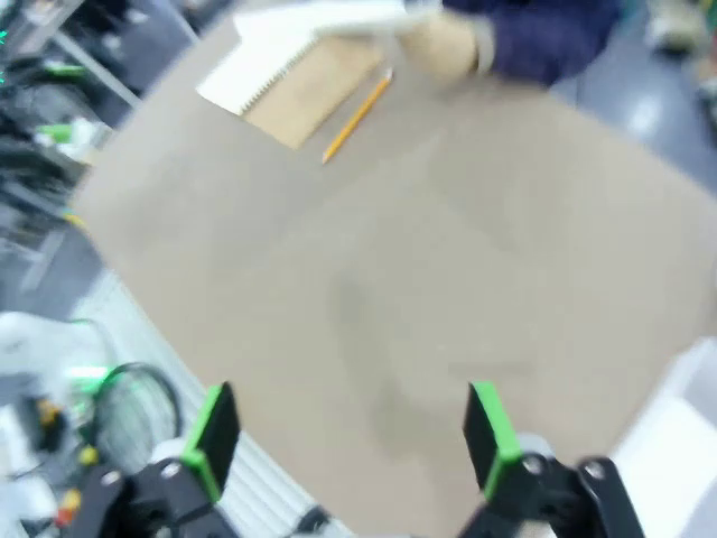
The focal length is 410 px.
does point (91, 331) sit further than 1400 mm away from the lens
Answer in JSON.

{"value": false}

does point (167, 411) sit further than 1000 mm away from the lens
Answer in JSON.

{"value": false}

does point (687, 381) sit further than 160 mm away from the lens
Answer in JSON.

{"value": true}

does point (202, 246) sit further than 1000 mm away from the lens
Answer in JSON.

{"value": false}

